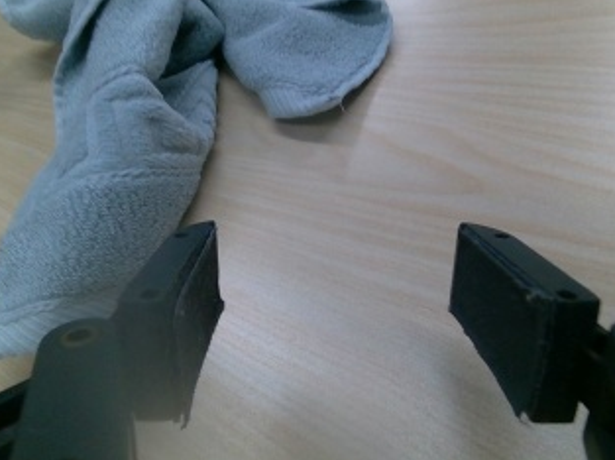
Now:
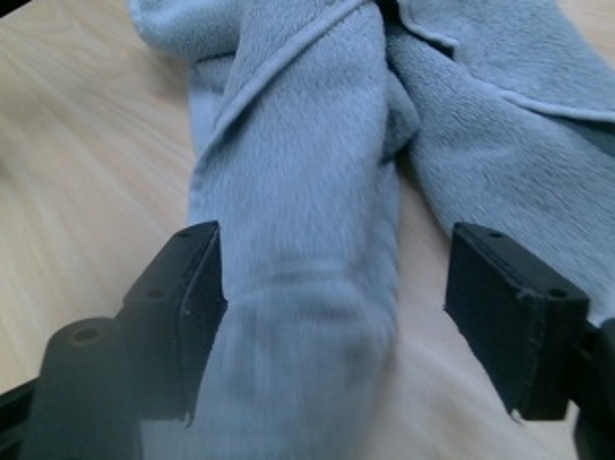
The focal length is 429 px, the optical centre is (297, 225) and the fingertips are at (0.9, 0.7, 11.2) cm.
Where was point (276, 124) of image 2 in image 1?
[107, 33]
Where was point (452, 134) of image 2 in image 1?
[243, 27]
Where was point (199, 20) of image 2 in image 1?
[56, 2]
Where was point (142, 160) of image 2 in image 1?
[28, 120]
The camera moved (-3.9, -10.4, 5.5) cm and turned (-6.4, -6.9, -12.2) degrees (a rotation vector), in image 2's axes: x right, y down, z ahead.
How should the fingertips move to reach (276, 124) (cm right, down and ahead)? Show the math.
Match in image 1: (107, 33)
Lens distortion: small
With the camera's turn undone = (107, 33) rotated by (6.4, 6.9, 12.2) degrees = (206, -50)
Shift in y = -50 - 124 = -174 px
Pixels from centre = -50 - 225 = -275 px
Depth = (focal length · move down - pixels from centre · move ahead) / shift = (429 · (-10.4) - (-275) · 5.5) / (-174) = (-4461.6 - (-1512.5)) / (-174) = -2949.1 / (-174) = 16.9 cm
Right of the camera = (x - centre x) · depth / focal length = (276 - 297) · 16.9 / 429 = -0.8 cm
Down from the camera = (y - centre y) · depth / focal length = (124 - 225) · 16.9 / 429 = -4.0 cm
From the fingertips = (right, down, depth) - fingertips = (-0.8, -4.0, 16.9) - (0.9, 0.7, 11.2) = (-1.7, -4.7, 5.7) cm
Between the fingers? no
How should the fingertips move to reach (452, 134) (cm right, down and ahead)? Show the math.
Match in image 1: (243, 27)
Lens distortion: small
With the camera's turn undone = (243, 27) rotated by (6.4, 6.9, 12.2) degrees = (344, -36)
Shift in y = -36 - 134 = -170 px
Pixels from centre = -36 - 225 = -261 px
Depth = (focal length · move down - pixels from centre · move ahead) / shift = (429 · (-10.4) - (-261) · 5.5) / (-170) = (-4461.6 - (-1435.5)) / (-170) = -3026.1 / (-170) = 17.8 cm
Right of the camera = (x - centre x) · depth / focal length = (452 - 297) · 17.8 / 429 = 6.4 cm
Down from the camera = (y - centre y) · depth / focal length = (134 - 225) · 17.8 / 429 = -3.8 cm
From the fingertips = (right, down, depth) - fingertips = (6.4, -3.8, 17.8) - (0.9, 0.7, 11.2) = (5.5, -4.5, 6.6) cm
Between the fingers? no
